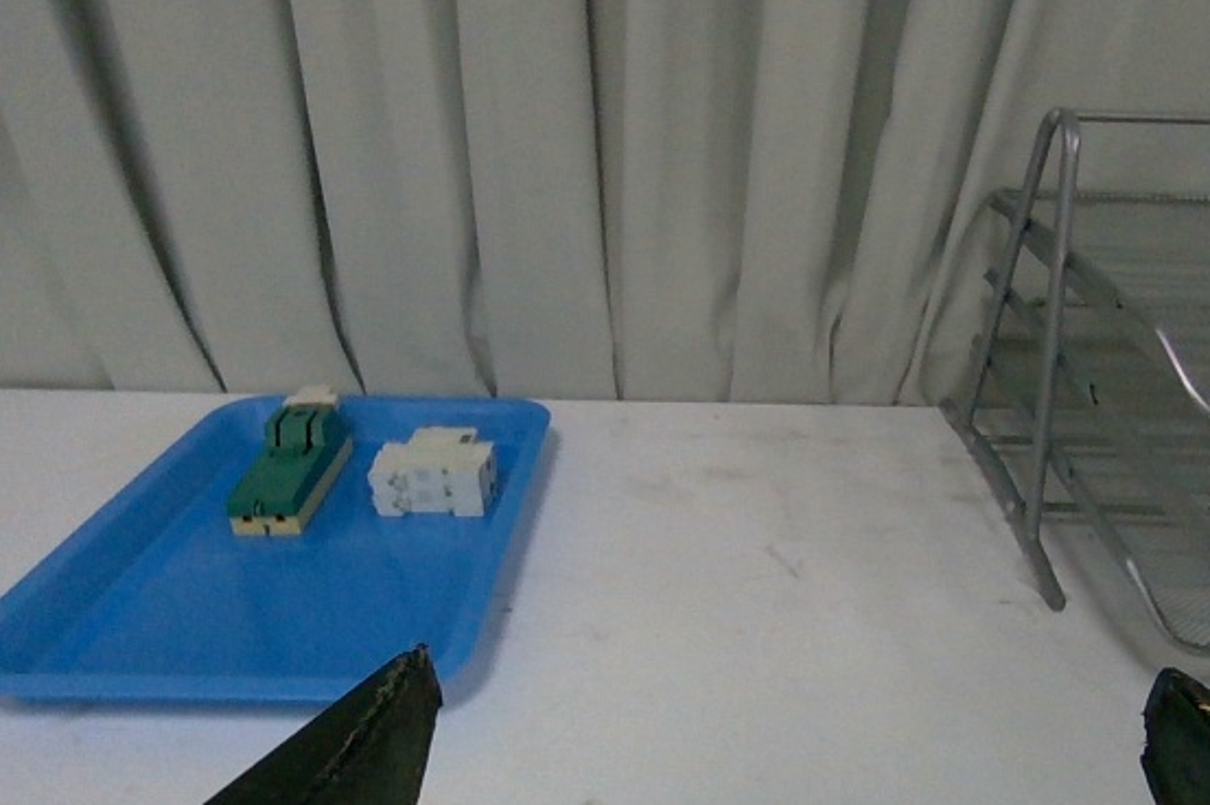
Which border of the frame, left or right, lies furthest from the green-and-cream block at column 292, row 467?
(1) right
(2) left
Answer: (1) right
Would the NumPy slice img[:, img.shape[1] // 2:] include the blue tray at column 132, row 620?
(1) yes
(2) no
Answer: (2) no
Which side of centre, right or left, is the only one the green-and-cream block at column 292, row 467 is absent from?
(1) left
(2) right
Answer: (2) right
